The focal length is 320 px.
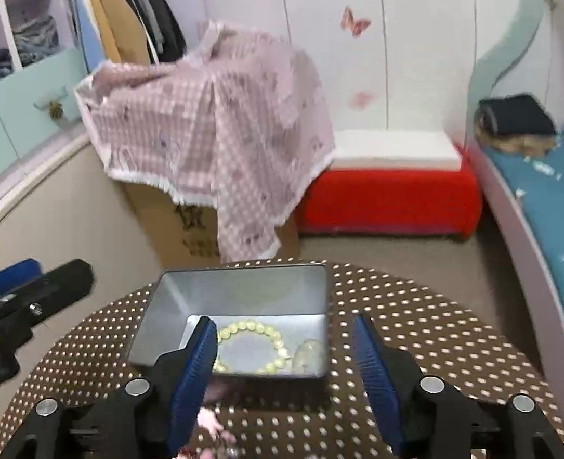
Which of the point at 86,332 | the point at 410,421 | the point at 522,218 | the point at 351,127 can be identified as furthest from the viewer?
the point at 351,127

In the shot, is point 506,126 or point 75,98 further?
point 506,126

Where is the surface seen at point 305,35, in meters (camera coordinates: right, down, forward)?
(0.101, -0.831, 1.192)

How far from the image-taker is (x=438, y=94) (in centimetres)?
121.7

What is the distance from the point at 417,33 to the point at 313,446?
142.2 centimetres

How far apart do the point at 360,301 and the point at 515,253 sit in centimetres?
82.7

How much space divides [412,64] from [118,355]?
1421mm

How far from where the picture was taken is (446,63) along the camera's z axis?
43.98 inches

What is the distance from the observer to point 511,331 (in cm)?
88.2

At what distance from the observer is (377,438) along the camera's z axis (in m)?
0.187

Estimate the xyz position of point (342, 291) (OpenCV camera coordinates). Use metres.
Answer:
(0.058, 0.059, 0.303)

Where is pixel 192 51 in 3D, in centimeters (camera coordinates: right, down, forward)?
(-36.8, -73.9, 115.0)

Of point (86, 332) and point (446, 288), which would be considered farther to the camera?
point (446, 288)

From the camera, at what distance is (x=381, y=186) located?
117.6 cm

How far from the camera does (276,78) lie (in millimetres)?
969

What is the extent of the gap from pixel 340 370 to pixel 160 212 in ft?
2.909

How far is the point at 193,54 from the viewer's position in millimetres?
1135

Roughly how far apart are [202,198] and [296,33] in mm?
904

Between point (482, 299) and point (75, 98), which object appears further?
point (482, 299)

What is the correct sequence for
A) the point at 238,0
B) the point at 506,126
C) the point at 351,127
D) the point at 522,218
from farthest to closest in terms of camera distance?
1. the point at 351,127
2. the point at 238,0
3. the point at 506,126
4. the point at 522,218

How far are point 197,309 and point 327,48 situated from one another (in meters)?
1.283

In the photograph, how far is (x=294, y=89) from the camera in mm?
1041

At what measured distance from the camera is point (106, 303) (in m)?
0.892
